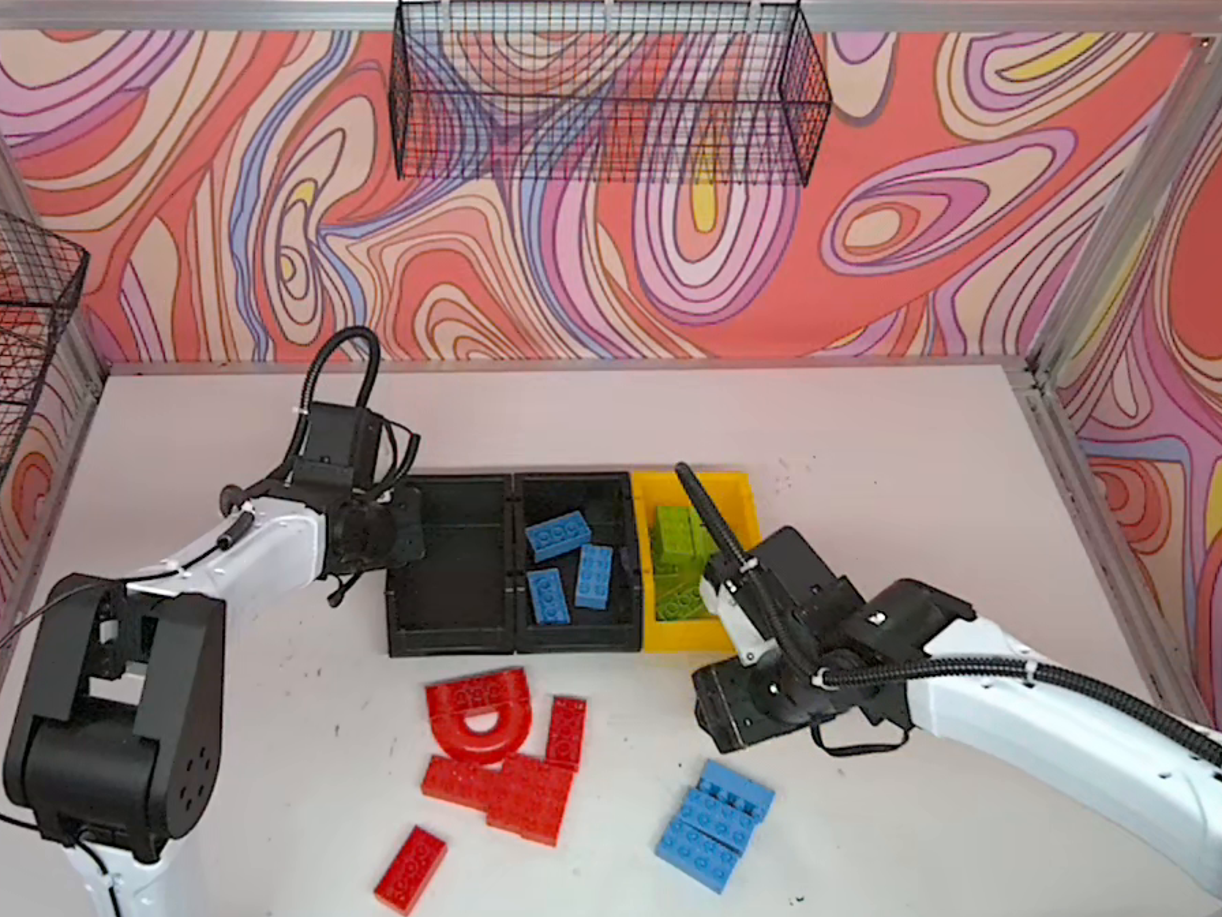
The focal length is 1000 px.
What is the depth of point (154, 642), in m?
0.517
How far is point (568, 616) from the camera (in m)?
0.986
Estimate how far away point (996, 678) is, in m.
0.549
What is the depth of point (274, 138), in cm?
105.6
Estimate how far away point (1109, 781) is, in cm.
49.5
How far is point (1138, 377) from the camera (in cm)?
111.5
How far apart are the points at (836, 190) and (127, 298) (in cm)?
83.5
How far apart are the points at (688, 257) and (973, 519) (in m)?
0.434
